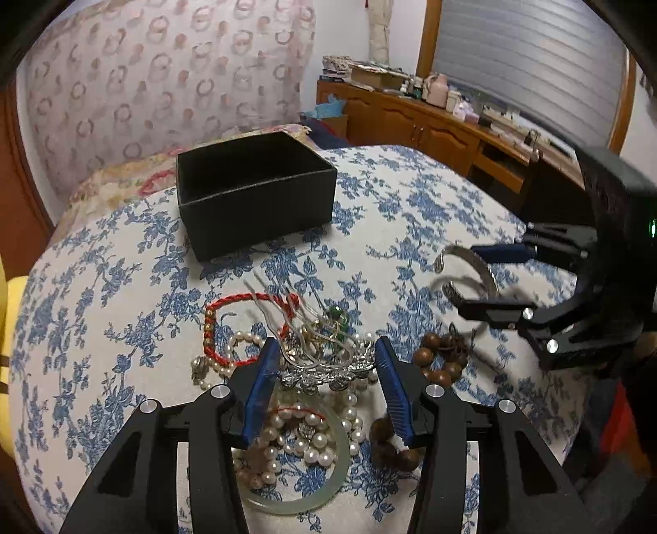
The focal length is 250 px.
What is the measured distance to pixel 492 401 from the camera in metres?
0.13

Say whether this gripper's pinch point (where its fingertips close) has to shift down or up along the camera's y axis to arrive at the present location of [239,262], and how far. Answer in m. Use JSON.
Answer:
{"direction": "up", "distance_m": 0.048}

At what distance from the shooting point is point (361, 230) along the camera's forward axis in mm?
233

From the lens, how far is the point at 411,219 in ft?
0.83

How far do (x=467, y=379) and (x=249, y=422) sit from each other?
142 mm

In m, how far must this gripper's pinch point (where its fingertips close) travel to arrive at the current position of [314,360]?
0.02

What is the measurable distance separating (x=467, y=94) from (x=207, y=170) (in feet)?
6.05

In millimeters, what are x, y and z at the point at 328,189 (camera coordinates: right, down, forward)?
(0, -75, 201)

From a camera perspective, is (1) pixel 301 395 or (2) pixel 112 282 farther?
(2) pixel 112 282

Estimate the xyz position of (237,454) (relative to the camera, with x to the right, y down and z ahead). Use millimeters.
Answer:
(-46, 89, 100)

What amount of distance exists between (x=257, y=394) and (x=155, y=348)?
0.11 meters

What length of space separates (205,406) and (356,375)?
90 mm

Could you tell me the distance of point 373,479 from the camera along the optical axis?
0.10 metres

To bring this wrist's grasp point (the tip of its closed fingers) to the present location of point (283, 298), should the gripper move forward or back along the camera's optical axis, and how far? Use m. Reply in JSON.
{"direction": "forward", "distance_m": 0.044}

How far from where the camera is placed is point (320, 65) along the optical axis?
159.7 cm

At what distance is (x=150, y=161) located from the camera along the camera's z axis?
91.9 centimetres

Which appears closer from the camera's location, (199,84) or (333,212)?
(333,212)

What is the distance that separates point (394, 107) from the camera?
1282mm

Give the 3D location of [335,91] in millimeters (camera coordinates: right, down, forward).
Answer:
(58, -1497, 1607)

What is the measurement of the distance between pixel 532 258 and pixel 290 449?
218mm

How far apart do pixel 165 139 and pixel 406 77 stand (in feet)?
5.95

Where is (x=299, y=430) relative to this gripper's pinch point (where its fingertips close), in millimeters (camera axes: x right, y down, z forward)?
(-14, 40, -22)

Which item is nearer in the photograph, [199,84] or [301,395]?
[301,395]

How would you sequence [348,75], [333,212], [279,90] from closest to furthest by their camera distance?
[333,212]
[348,75]
[279,90]

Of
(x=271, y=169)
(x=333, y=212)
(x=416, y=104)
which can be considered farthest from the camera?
(x=416, y=104)

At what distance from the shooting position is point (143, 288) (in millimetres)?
166

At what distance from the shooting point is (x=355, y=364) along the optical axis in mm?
141
